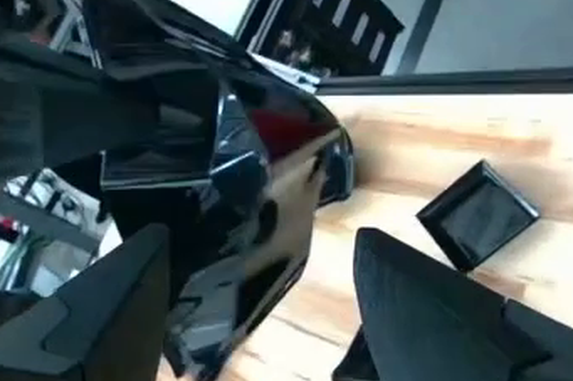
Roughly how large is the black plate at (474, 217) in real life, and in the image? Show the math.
Physical size: about 6.0 cm
Opposite edges: (439, 244), (511, 188)
Size in pixels = sqrt((511 - 439)^2 + (244 - 188)^2) = 91 px
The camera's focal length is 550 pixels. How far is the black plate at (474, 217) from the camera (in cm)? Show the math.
Distance from the camera = focal length * physical size / size in pixels = 550 * 6.0 / 91 = 36.3 cm
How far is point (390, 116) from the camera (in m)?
0.488
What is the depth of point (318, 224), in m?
0.491
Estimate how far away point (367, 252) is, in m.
0.099
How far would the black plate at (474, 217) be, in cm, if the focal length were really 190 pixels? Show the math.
Distance from the camera = focal length * physical size / size in pixels = 190 * 6.0 / 91 = 12.5 cm
